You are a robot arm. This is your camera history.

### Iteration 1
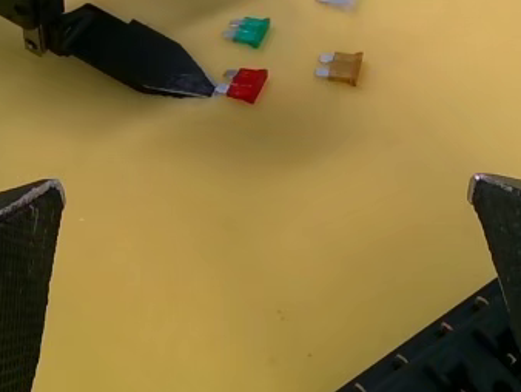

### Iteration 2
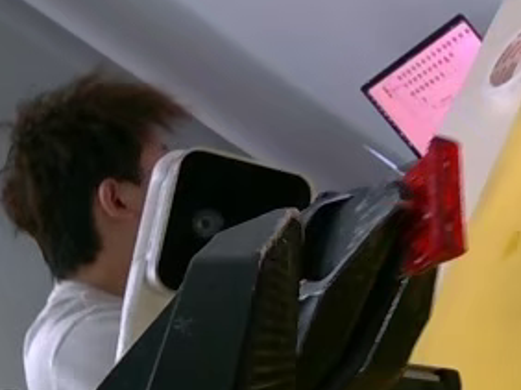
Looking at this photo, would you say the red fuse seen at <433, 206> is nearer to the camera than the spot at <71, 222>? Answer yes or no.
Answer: Yes.
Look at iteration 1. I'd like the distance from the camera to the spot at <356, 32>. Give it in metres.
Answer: Its depth is about 0.282 m.
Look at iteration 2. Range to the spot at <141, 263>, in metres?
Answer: Approximately 0.201 m.
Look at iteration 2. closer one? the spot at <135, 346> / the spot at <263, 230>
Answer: Going with the spot at <135, 346>.
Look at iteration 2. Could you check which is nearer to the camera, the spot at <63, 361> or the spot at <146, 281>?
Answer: Looks like the spot at <146, 281>.
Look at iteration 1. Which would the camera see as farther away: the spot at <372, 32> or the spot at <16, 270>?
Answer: The spot at <372, 32> is deeper.
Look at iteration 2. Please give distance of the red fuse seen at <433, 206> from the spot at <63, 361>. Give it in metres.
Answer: Just about 0.794 m.
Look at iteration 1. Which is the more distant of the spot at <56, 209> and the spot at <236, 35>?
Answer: That's the spot at <236, 35>.
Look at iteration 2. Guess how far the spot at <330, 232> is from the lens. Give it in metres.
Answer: About 0.124 m from the camera.
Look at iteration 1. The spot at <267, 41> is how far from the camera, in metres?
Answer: Roughly 0.275 m from the viewpoint.
